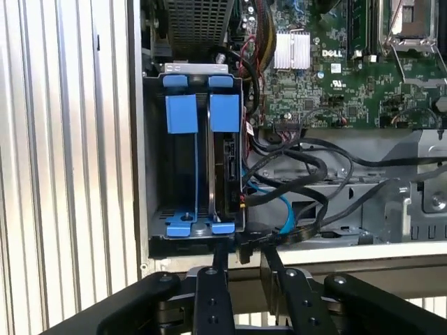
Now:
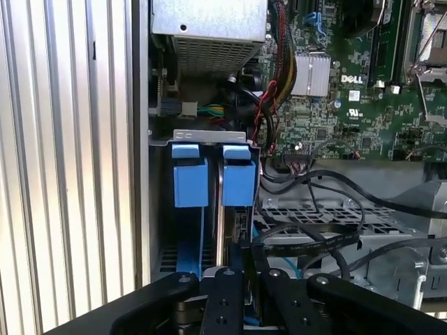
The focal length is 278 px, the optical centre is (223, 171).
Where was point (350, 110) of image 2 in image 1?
[334, 81]
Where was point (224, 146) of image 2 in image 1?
[209, 78]
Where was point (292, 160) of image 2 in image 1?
[283, 129]
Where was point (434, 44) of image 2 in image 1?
[404, 19]
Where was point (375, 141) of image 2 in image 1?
[360, 109]
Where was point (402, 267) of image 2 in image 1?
[389, 199]
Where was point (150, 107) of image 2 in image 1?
[144, 49]
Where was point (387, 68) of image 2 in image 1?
[362, 38]
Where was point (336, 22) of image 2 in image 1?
[313, 4]
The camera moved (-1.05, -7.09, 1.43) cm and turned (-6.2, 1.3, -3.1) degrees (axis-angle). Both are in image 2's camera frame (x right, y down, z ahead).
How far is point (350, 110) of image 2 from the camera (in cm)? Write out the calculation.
Match in image 1: (334, 81)
Lens distortion: small
Corrected for the turn = (334, 81) rotated by (6.2, -1.3, 3.1) degrees = (337, 54)
Parallax in y = 54 - 110 = -56 px
Pixels from centre = 54 - 171 = -117 px
Depth = (focal length * move down - pixels from centre * move ahead) / parallax = (278 * (-7.09) - (-117) * 1.43) / (-56) = (-1971.02 - (-167.31)) / (-56) = -1803.71 / (-56) = 32.2 cm
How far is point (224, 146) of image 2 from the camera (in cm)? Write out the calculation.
Match in image 1: (209, 78)
Lens distortion: small
Corrected for the turn = (209, 78) rotated by (6.2, -1.3, 3.1) degrees = (208, 42)
Parallax in y = 42 - 146 = -104 px
Pixels from centre = 42 - 171 = -129 px
Depth = (focal length * move down - pixels from centre * move ahead) / parallax = (278 * (-7.09) - (-129) * 1.43) / (-104) = (-1971.02 - (-184.47)) / (-104) = -1786.55 / (-104) = 17.2 cm
